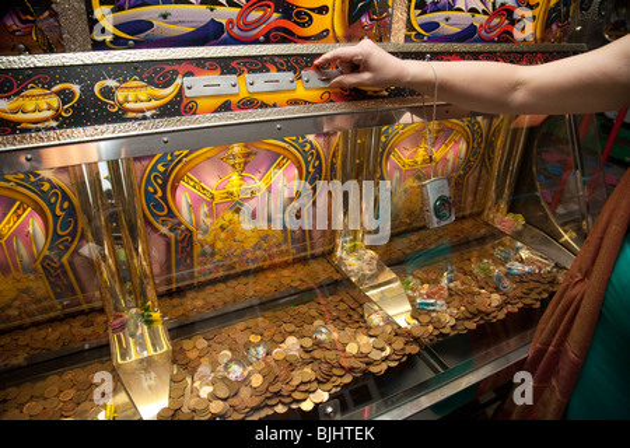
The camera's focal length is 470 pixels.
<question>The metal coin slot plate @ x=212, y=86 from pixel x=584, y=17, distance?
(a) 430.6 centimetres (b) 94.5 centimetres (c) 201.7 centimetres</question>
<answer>b</answer>
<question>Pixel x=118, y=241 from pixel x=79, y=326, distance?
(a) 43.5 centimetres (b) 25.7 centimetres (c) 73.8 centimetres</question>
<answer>b</answer>
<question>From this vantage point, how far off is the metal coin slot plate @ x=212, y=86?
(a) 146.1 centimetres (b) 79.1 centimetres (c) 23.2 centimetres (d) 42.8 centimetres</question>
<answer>b</answer>
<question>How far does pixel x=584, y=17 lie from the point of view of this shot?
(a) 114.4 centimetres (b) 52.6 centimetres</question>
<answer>a</answer>
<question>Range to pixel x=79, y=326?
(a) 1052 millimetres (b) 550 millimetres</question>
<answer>a</answer>
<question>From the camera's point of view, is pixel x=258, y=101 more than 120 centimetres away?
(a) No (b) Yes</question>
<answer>a</answer>
